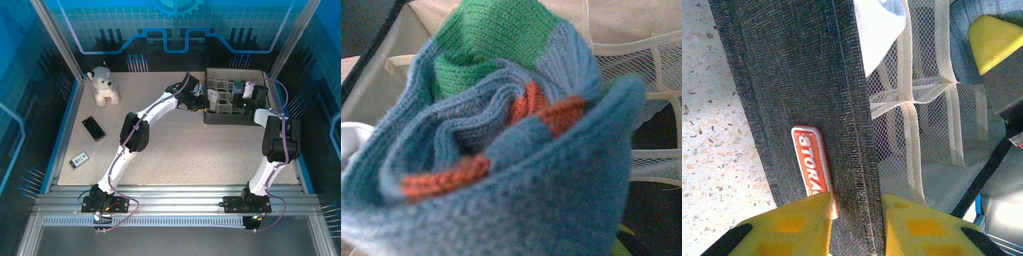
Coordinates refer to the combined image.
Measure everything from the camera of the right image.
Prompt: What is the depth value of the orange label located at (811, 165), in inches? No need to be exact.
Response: 4 in

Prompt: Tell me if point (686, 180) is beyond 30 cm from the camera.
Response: no

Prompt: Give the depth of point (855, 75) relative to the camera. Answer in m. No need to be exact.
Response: 0.07 m

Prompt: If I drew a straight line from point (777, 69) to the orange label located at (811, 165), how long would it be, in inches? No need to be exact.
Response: 2 in

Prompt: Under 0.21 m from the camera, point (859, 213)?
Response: yes

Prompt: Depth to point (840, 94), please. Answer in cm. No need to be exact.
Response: 8 cm

